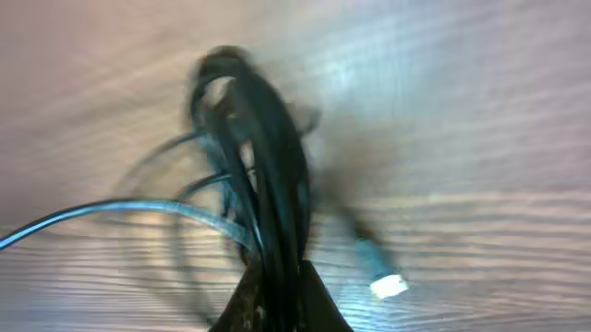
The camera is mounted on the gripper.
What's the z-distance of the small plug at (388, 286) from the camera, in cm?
18.7 centimeters

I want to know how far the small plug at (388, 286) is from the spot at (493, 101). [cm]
12.5 centimeters

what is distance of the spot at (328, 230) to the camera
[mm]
191 millimeters

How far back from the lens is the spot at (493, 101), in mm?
165 millimeters

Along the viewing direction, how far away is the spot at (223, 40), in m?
0.192 meters

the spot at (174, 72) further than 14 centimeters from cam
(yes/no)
Yes

